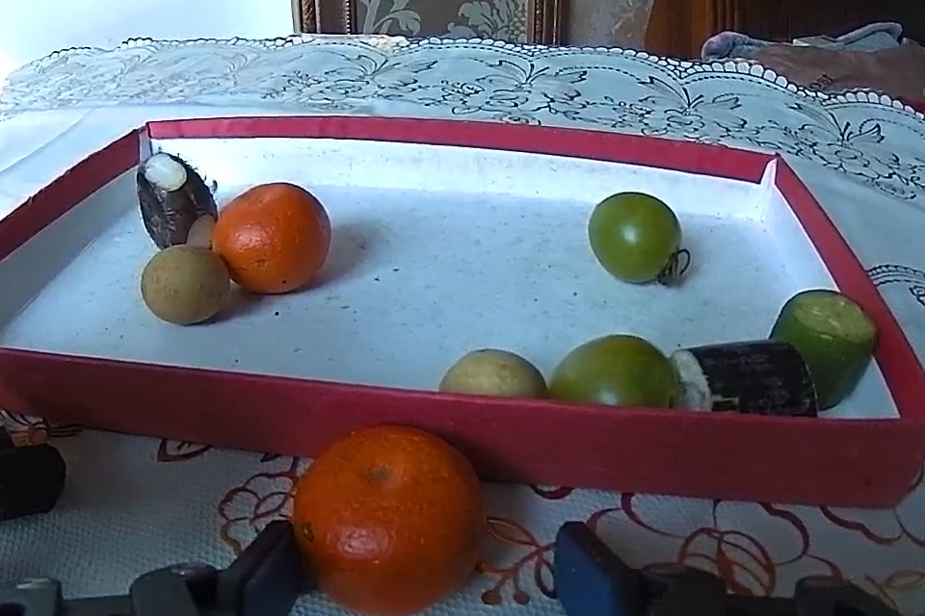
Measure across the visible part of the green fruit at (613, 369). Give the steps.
Real size ≈ 3.1 cm
Opposite edges: (557, 367), (676, 373)
Apparent size = sqrt((676 - 557)^2 + (373 - 367)^2) = 119 px
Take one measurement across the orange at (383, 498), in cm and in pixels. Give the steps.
Real size ≈ 4.1 cm
Opposite edges: (361, 430), (421, 609)
Apparent size = sqrt((421 - 361)^2 + (609 - 430)^2) = 189 px
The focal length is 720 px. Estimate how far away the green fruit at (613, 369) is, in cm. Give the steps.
Distance = focal length * real size / apparent size = 720 * 3.1 / 119 = 18.8 cm
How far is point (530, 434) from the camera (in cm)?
17.1
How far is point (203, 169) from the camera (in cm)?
34.5
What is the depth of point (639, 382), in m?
0.17
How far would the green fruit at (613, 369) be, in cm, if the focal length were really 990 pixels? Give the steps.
Distance = focal length * real size / apparent size = 990 * 3.1 / 119 = 25.8 cm
